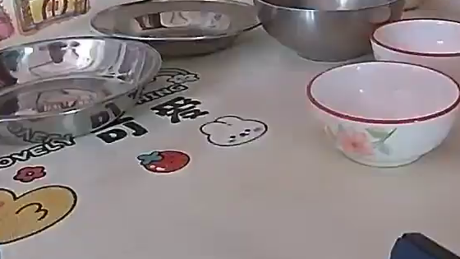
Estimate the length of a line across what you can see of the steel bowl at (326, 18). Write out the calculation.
Physical span ≈ 10.6 cm
Edges: (259, 17), (397, 17)
Span in pixels = 397 − 259 = 138 px
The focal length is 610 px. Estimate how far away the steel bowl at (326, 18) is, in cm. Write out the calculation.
Distance from the camera = focal length × physical span / span in pixels = 610 × 10.6 / 138 = 46.9 cm
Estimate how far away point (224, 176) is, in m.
0.324
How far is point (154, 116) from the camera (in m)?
0.402
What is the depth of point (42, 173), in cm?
33.9
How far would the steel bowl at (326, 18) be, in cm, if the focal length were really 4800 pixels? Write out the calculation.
Distance from the camera = focal length × physical span / span in pixels = 4800 × 10.6 / 138 = 368.7 cm
